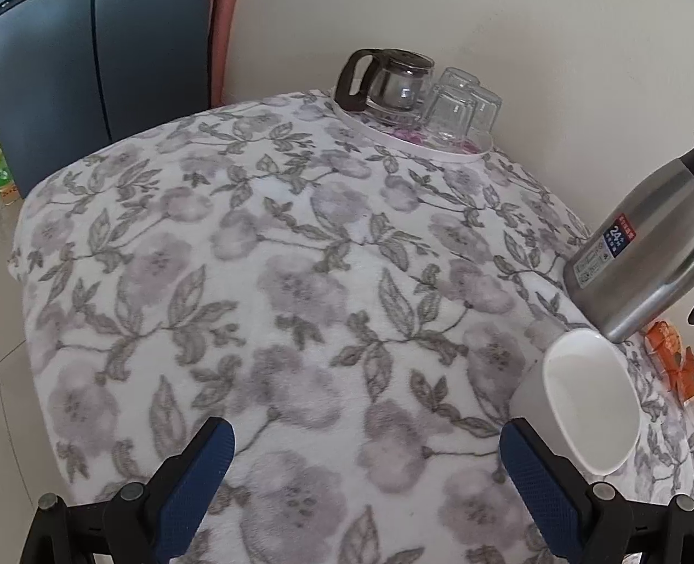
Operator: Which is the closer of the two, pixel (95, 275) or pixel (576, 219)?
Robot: Out of pixel (95, 275) and pixel (576, 219), closest to the camera is pixel (95, 275).
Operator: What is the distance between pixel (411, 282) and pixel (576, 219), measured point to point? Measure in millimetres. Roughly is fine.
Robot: Pixel (411, 282) and pixel (576, 219) sit about 370 millimetres from each other.
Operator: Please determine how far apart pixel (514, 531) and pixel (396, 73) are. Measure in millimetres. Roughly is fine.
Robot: The distance separating pixel (514, 531) and pixel (396, 73) is roughly 546 millimetres.
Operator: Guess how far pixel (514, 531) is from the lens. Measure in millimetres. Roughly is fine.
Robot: The z-distance from the camera to pixel (514, 531) is 170 millimetres.
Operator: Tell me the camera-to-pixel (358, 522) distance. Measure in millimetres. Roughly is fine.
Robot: From the viewpoint of this photo, pixel (358, 522) is 167 millimetres away.
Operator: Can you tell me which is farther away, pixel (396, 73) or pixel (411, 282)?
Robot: Between pixel (396, 73) and pixel (411, 282), the object deeper in the scene is pixel (396, 73).
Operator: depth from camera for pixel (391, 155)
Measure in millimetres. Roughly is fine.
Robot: From the lens, pixel (391, 155) is about 417 millimetres away.
